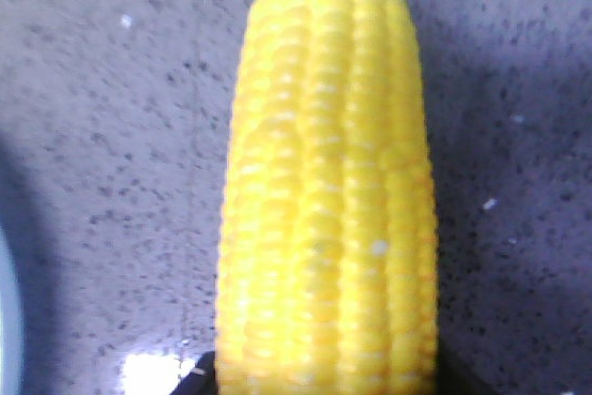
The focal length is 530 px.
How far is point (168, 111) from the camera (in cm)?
16.4
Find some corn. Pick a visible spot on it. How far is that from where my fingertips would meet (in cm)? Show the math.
Where the fingertips would meet: at (330, 389), depth ≈ 11.7 cm
Corn: at (328, 277), depth ≈ 8.9 cm
Ahead = object depth - fingertip depth = 8.9 - 11.7 = -2.8 cm
Right of the fingertips ≈ -0.1 cm
Down from the fingertips ≈ -2.6 cm
Distance = √(ahead² + right² + down²) = √((-2.8)² + (-0.1)² + (-2.6)²) = 3.8 cm
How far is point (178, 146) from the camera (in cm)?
16.3
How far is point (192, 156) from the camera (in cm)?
16.3
